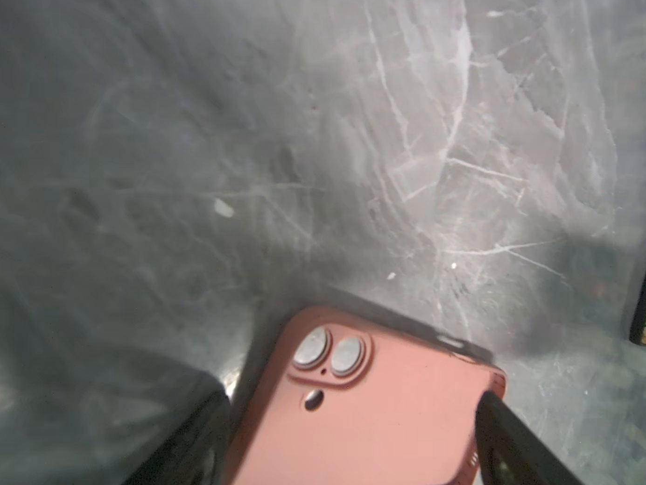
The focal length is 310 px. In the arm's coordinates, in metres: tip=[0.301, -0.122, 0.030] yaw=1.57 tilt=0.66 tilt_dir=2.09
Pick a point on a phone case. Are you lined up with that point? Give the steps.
Phone case: pixel (380, 445)
Going straight down, the gripper lands at: (317, 375)
Error right in the picture ~ 0.032 m
Error up in the picture ~ -0.043 m
Picture right, in the arm's axes = (cos(yaw), sin(yaw)) = (cos(1.57), sin(1.57)) = (0.001, 1.000)
Picture up, in the arm's axes = (-sin(yaw), cos(yaw)) = (-1.000, 0.001)
Move = error right * picture right + error up * picture up = 0.032 * (0.001, 1.000) + (-0.043) * (-1.000, 0.001) = (0.043, 0.032) m
Target = tip + move = (0.301, -0.122) + (0.043, 0.032) = (0.344, -0.090) m
Length of the move = sqrt(0.043**2 + 0.032**2) = 0.054 m
Lined up (within 0.02 m)? 0.054 >= 0.02, so no
